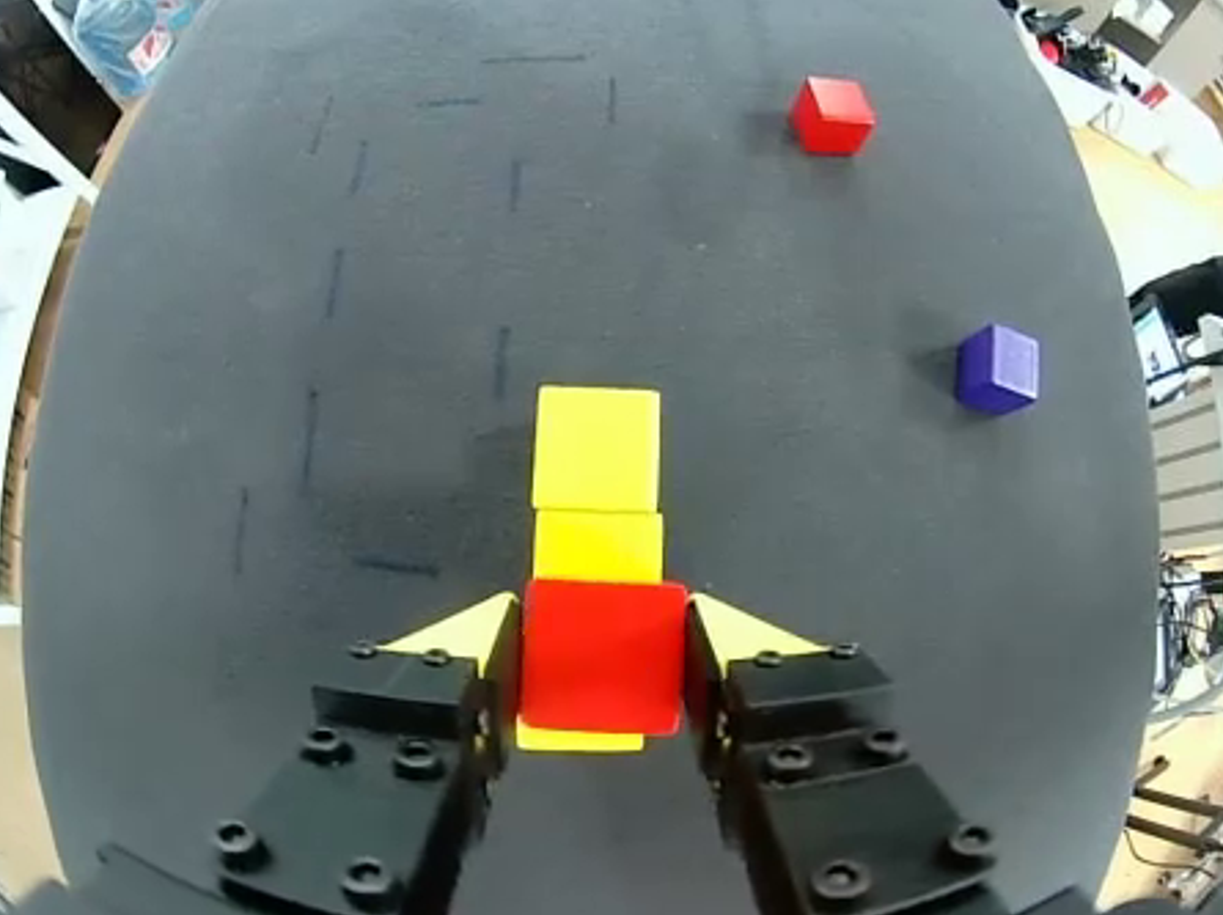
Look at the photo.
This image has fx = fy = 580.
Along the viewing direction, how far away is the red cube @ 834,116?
0.247 meters.
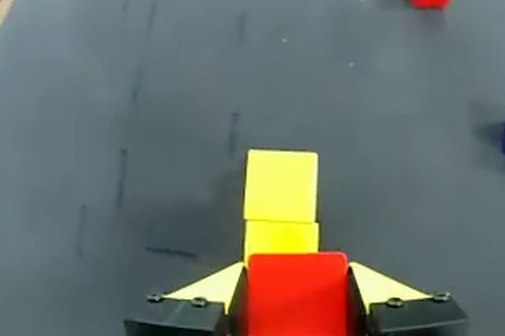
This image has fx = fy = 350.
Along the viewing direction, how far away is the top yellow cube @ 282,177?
0.150 meters.
